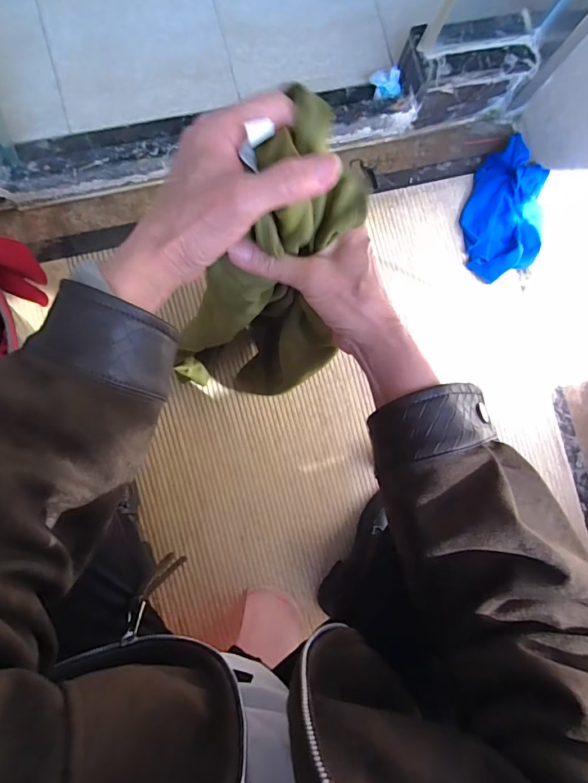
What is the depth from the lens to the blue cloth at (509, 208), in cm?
77.2
